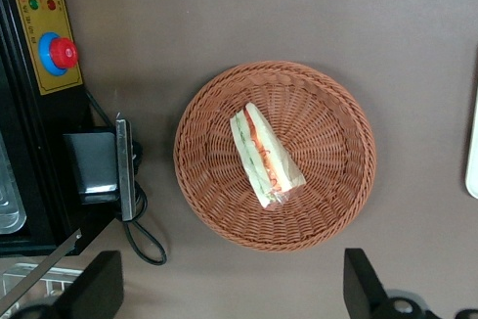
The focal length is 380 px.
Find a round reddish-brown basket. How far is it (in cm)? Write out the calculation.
Location: (329, 181)
Edge pixels: (173, 156), (375, 156)
Span in the image = 375 − 173 = 202 px
Actual span ≈ 29.3 cm
Distance = focal length × actual span ÷ span in the image = 380 × 29.3 ÷ 202 = 55.1 cm
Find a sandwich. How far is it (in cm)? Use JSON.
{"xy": [266, 157], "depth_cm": 50.4}
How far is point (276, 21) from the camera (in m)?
0.550
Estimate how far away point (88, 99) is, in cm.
59.8
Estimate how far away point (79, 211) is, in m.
0.556
